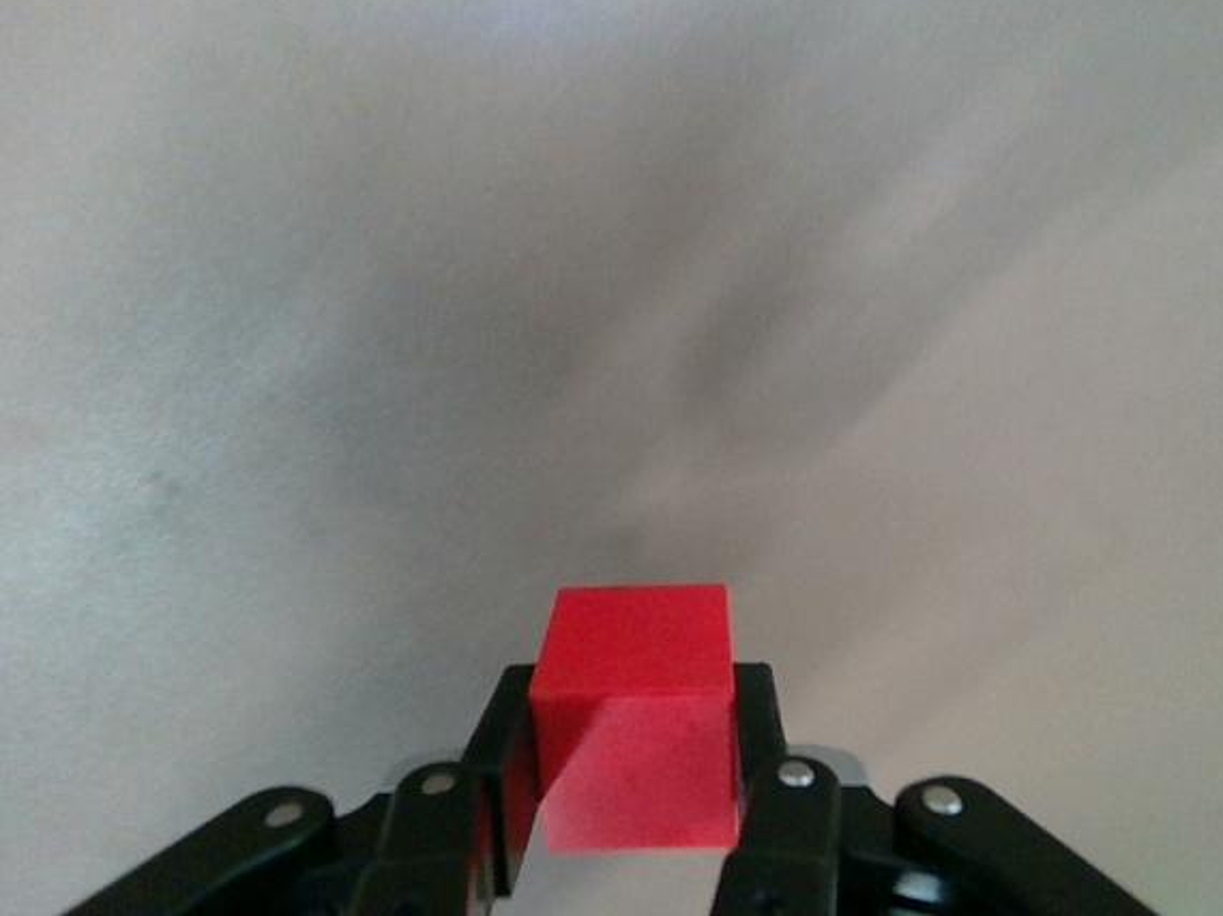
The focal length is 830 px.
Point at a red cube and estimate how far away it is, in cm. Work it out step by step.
Position in the image: (636, 713)
Opposite edges: (629, 586), (637, 847)
Span in the image = sqrt((637 - 629)**2 + (847 - 586)**2) = 261 px
Actual span ~ 4.7 cm
Depth = focal length * actual span / span in the image = 830 * 4.7 / 261 = 14.9 cm
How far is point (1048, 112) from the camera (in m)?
0.193
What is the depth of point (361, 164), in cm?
17.9
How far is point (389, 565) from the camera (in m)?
0.225
